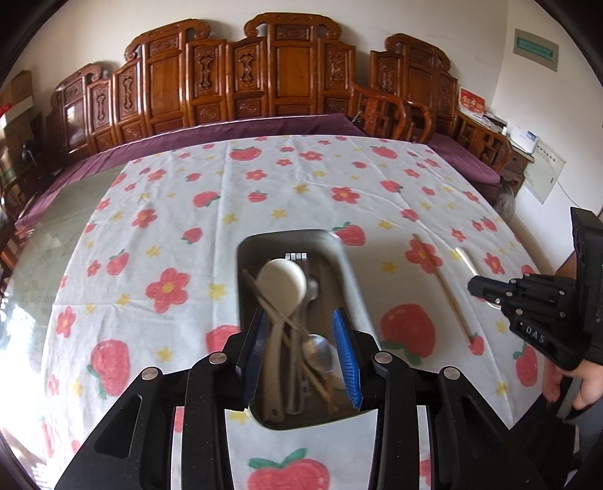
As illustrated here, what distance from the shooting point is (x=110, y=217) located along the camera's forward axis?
1.193 feet

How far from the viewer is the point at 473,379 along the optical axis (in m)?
0.207

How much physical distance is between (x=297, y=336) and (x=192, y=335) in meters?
0.123

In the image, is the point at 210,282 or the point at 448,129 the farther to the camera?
the point at 448,129

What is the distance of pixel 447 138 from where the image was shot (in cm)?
114.8

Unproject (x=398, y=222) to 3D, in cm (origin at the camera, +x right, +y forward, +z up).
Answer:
(17.6, 38.7, 6.2)

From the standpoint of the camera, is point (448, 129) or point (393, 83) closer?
point (393, 83)

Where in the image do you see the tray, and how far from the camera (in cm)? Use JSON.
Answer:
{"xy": [351, 271], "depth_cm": 24.6}

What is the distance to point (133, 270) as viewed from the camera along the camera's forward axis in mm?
288

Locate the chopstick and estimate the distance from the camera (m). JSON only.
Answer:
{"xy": [443, 287], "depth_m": 0.301}

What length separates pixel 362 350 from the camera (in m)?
0.088

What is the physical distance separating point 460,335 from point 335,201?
1.006ft

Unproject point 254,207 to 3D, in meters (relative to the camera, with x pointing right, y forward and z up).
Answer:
(-0.080, 0.387, 0.083)

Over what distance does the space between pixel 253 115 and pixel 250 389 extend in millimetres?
1302

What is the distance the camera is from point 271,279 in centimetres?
25.3

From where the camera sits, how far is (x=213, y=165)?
1.588 feet

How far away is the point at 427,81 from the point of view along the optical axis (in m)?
1.015

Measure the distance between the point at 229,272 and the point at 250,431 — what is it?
0.657 feet

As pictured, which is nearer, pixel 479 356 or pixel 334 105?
pixel 479 356
